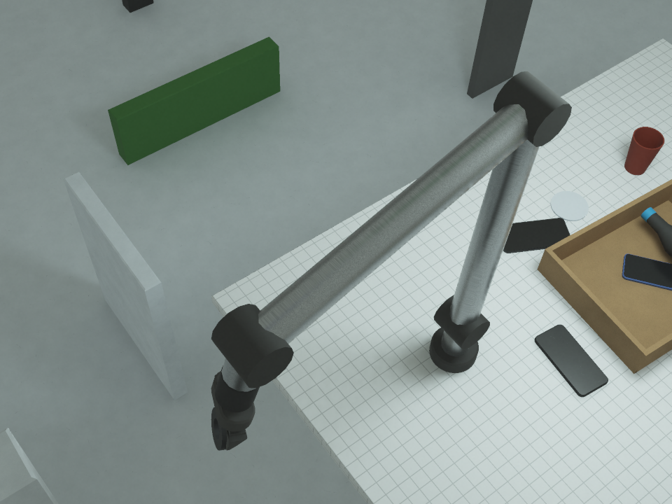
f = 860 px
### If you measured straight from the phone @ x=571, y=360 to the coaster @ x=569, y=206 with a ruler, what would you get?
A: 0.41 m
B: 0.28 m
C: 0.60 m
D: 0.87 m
A

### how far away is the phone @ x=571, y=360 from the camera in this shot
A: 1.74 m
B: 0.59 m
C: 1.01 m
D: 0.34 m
A

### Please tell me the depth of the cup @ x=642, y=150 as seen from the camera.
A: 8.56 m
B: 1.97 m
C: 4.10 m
B

